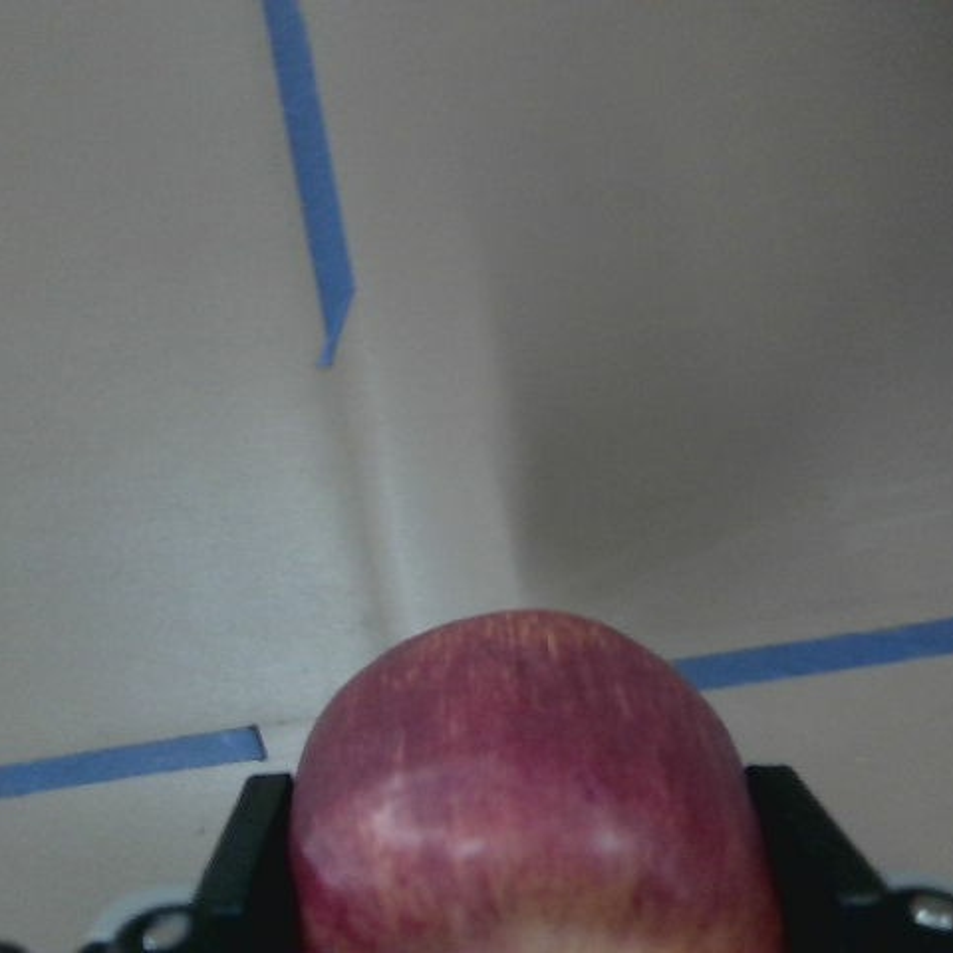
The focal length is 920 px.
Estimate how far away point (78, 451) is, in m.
0.256
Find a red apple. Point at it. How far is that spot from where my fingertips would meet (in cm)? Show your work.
Where the fingertips would meet: pixel (514, 808), depth ≈ 16.0 cm
Red apple: pixel (519, 785), depth ≈ 13.6 cm
Ahead = object depth − fingertip depth = 13.6 − 16.0 = -2.4 cm
Right of the fingertips ≈ -0.1 cm
Down from the fingertips ≈ -1.2 cm
Straight-line distance = √(ahead² + right² + down²) = √((-2.4)² + (-0.1)² + (-1.2)²) = 2.7 cm
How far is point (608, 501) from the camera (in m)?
0.243
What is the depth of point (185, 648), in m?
0.262
